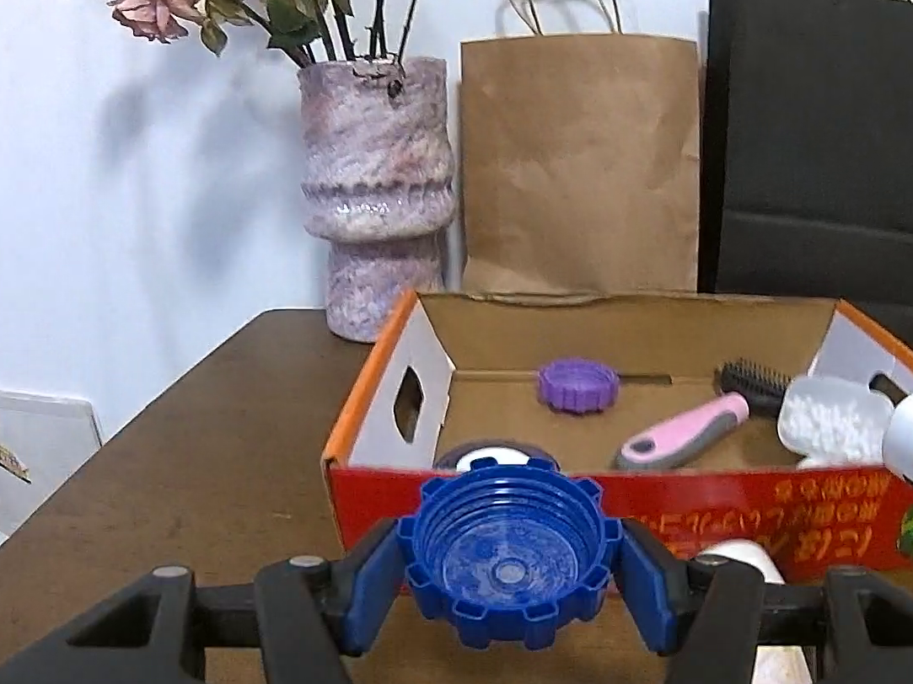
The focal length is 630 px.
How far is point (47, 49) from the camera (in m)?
0.547
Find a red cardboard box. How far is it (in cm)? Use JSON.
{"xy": [770, 503], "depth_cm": 24.4}
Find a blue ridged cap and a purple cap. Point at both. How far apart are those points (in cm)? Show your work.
Blue ridged cap: pixel (509, 558), depth ~ 14.7 cm
Purple cap: pixel (575, 386), depth ~ 41.8 cm
Offset across the image ~ 5.7 cm
Depth offset = 41.8 - 14.7 = 27.1 cm
Straight-line distance = sqrt(offset across the image**2 + depth offset**2) = sqrt(5.7**2 + 27.1**2) = 27.7 cm
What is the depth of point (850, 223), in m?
0.449
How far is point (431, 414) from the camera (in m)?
0.387
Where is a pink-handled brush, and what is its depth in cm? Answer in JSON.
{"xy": [692, 433], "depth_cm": 36.3}
